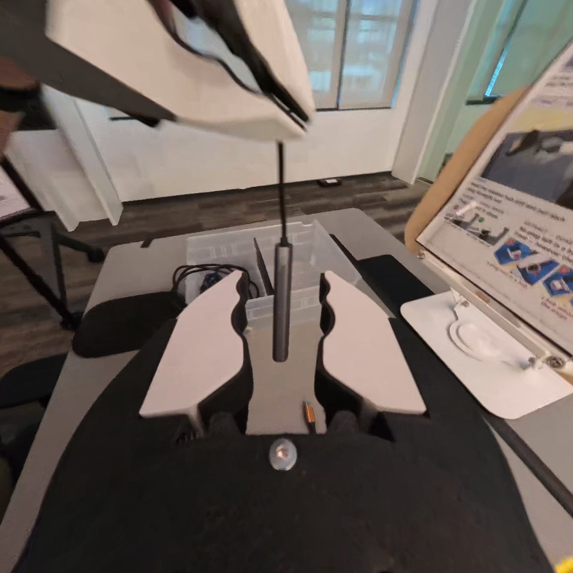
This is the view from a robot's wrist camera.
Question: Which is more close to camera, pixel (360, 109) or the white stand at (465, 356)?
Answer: The white stand at (465, 356).

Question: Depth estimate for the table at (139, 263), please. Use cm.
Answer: About 59.3 centimetres.

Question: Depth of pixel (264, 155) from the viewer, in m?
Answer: About 2.662 metres.

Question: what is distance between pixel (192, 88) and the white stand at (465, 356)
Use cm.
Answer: About 48.7 centimetres.

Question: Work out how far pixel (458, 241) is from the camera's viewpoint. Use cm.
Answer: About 33.8 centimetres.

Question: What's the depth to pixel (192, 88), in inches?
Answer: About 3.6 inches.

